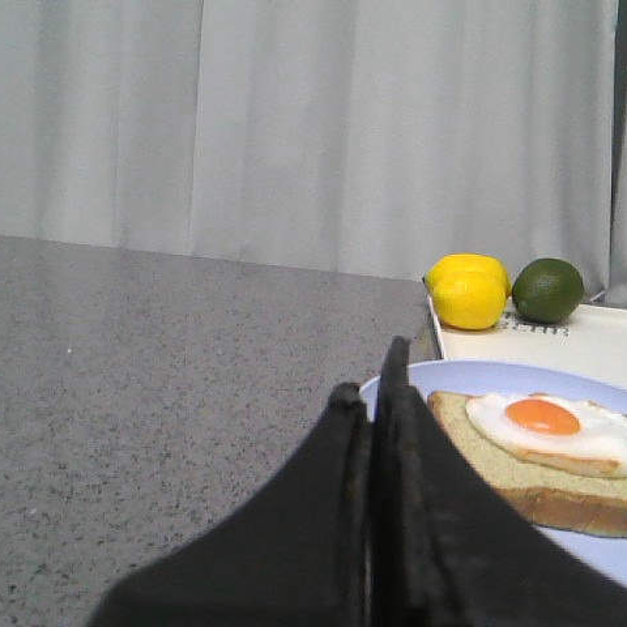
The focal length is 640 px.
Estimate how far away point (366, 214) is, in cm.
78.4
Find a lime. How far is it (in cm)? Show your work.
Location: (547, 288)
Edge pixels: (547, 257), (547, 323)
Apparent size = 323 - 257 = 66 px
Physical size ≈ 6.8 cm
Distance = focal length · physical size / apparent size = 640 · 6.8 / 66 = 65.9 cm
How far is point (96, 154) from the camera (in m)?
0.758
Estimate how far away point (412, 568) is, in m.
0.065
